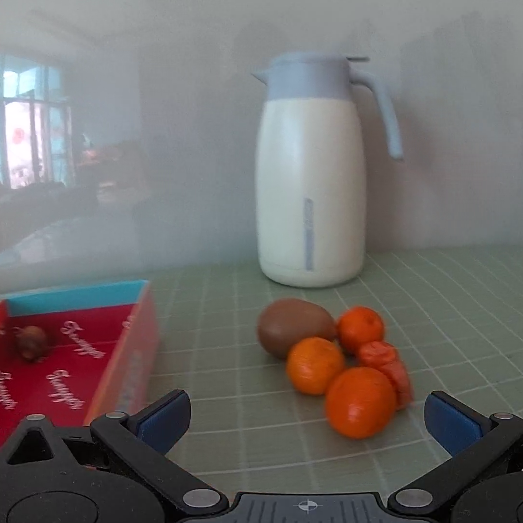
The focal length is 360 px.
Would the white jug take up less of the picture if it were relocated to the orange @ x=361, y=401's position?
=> no
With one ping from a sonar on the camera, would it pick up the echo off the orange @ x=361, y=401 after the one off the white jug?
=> no
